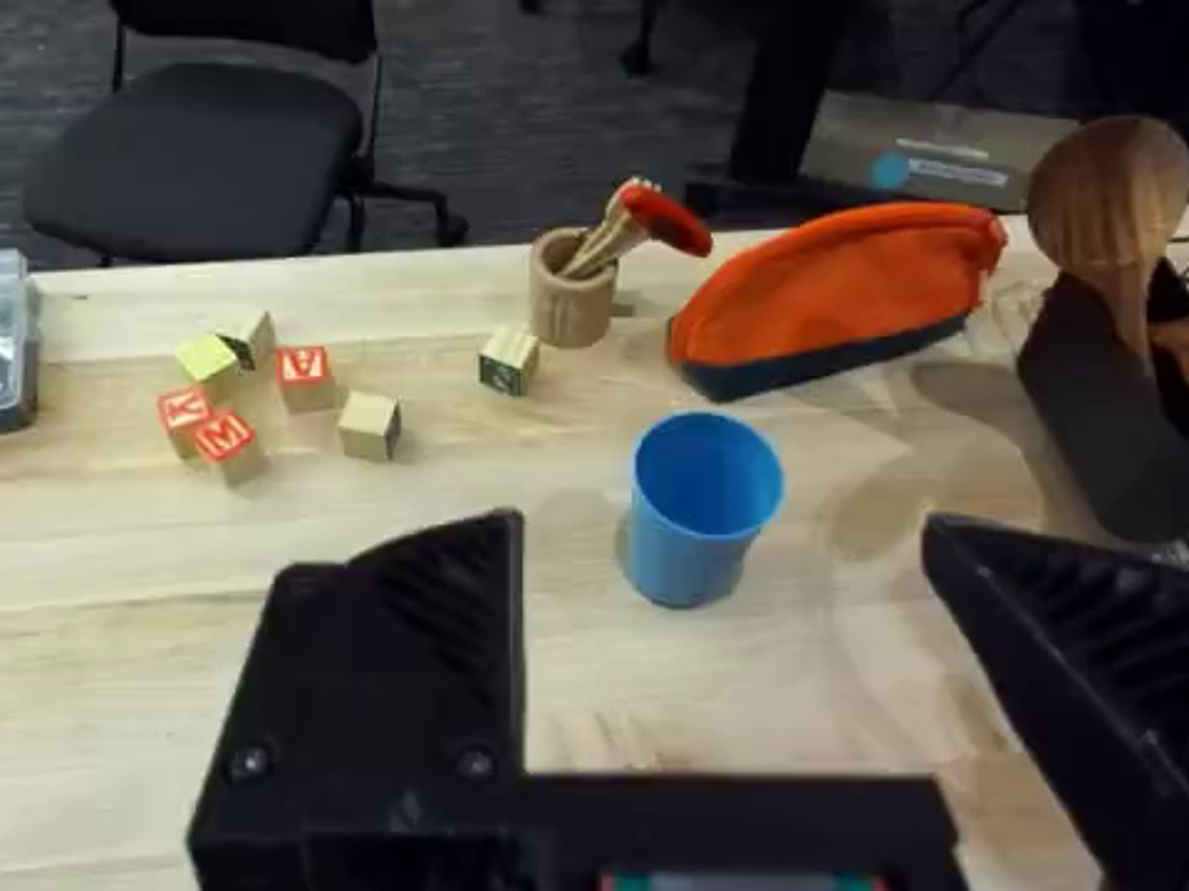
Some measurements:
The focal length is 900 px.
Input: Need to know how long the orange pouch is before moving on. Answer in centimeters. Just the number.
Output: 23.3
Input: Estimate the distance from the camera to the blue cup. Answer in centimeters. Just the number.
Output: 52.0
